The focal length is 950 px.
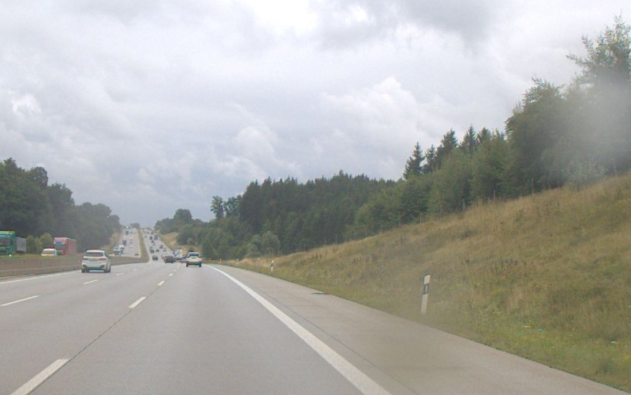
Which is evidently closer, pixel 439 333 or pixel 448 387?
pixel 448 387

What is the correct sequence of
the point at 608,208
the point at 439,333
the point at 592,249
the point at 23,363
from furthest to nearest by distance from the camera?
the point at 608,208
the point at 592,249
the point at 439,333
the point at 23,363

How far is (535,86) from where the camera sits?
64.1m

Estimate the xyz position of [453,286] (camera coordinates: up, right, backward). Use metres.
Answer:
(-3.00, 4.84, -34.09)

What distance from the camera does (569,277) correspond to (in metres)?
28.6

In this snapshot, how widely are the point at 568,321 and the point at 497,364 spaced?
9739 mm

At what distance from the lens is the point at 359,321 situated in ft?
70.5

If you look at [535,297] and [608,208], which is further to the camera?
[608,208]

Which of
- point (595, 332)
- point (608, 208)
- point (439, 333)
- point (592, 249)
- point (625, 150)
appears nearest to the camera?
point (439, 333)

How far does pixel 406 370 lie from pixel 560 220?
97.5 feet

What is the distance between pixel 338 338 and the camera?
1723cm

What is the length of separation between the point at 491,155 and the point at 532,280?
49.6m

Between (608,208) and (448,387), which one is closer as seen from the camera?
(448,387)

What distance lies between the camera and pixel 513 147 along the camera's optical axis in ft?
232

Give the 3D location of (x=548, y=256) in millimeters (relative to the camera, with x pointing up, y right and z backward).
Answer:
(-1965, 7946, -33490)

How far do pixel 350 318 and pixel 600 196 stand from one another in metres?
23.7

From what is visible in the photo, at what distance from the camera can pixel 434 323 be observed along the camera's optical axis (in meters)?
20.9

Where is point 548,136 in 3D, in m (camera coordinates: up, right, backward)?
(4.01, 16.30, -69.18)

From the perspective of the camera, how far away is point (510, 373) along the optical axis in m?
12.7

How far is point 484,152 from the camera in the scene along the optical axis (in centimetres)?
7974

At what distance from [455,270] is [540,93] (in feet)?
91.2

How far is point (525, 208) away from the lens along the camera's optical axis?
50950 millimetres

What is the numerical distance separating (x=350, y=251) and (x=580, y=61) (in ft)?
69.4
